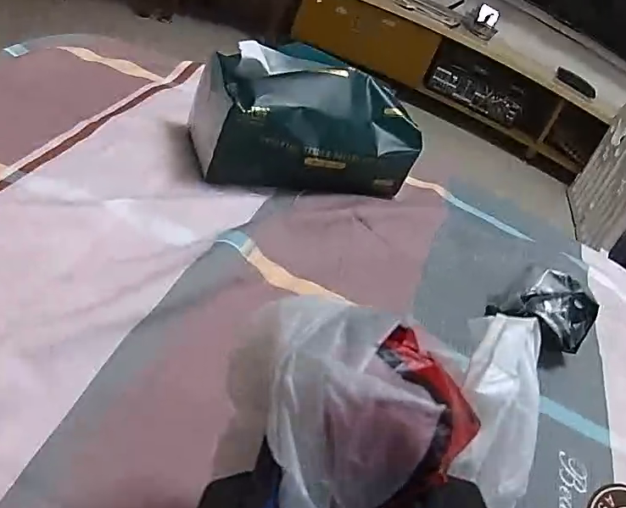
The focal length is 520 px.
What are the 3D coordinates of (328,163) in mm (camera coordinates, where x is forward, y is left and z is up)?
(368, -11, 65)

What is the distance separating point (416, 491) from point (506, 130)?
2319 millimetres

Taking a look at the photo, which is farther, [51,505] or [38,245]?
[38,245]

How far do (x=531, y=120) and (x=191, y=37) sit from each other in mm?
1542

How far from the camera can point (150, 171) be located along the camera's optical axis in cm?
34.2

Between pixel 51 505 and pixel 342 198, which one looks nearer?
pixel 51 505

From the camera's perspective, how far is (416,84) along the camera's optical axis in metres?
2.179

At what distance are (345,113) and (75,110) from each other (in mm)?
214

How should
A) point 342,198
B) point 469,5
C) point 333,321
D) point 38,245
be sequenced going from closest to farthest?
1. point 333,321
2. point 38,245
3. point 342,198
4. point 469,5

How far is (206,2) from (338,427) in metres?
2.873

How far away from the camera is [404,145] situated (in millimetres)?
388

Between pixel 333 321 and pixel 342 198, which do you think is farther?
pixel 342 198

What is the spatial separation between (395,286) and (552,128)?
2.165m

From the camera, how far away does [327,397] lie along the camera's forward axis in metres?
0.095

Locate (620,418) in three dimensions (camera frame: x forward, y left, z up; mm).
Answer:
(301, -212, -109)

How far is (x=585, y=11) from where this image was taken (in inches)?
82.54

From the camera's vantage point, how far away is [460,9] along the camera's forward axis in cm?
230.9

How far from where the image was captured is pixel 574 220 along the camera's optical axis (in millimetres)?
1895

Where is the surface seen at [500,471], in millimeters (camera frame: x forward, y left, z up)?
(106, -43, -49)

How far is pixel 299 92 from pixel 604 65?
250.8 centimetres

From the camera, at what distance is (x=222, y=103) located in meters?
0.334

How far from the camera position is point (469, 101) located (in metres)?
2.178

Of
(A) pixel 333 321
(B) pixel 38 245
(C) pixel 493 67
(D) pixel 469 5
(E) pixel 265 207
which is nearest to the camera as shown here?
(A) pixel 333 321
